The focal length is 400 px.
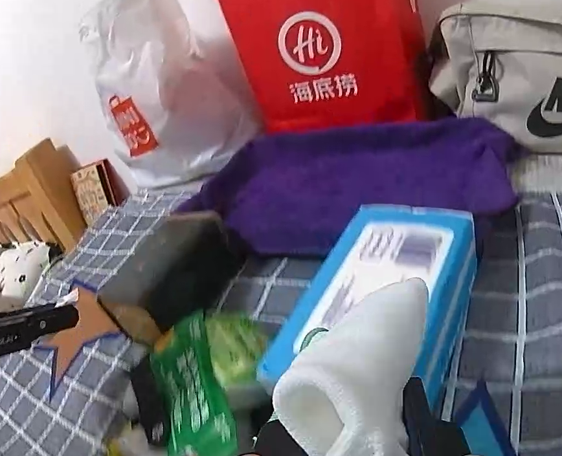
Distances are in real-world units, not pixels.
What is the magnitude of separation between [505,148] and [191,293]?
339 mm

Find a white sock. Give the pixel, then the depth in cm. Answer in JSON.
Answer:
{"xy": [360, 430], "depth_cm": 7.7}

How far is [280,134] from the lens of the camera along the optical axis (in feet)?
1.788

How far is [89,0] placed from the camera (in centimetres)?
68.1

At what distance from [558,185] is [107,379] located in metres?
0.482

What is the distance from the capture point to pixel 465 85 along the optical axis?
1.391 feet

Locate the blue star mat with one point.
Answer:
[490,449]

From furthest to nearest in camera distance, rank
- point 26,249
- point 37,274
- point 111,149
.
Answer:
point 26,249, point 37,274, point 111,149

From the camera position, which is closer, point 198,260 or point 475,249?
point 475,249

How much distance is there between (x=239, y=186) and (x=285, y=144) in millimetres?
86

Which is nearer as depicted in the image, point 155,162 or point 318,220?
point 318,220

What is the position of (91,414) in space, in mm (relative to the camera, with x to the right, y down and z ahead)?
(-178, 155, 301)

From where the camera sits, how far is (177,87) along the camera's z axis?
1.715 ft

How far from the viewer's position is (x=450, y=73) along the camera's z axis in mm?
435

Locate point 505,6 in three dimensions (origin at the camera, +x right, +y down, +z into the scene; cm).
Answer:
(23.1, -26.3, 34.7)

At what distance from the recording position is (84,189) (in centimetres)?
99.4

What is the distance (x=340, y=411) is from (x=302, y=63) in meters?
0.480

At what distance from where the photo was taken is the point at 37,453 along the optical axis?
0.924 feet

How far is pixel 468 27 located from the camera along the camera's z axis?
0.381 m
